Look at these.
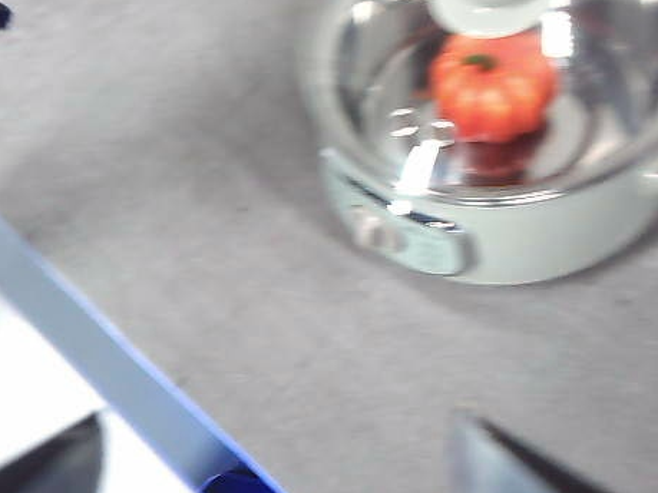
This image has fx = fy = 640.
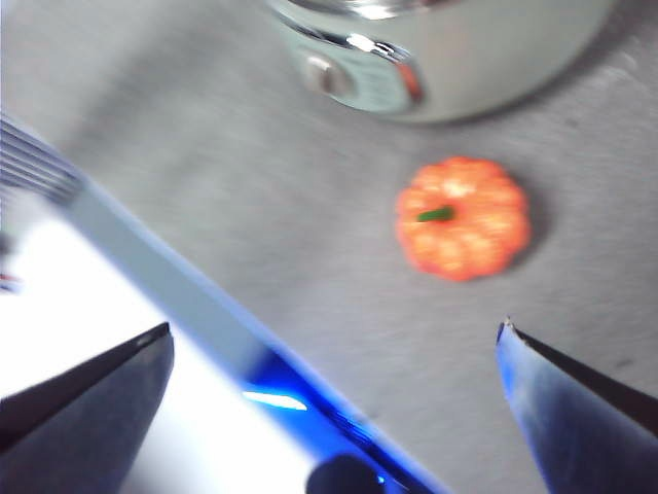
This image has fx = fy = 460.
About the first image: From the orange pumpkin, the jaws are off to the left as seen in the photo.
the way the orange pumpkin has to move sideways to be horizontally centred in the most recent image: left.
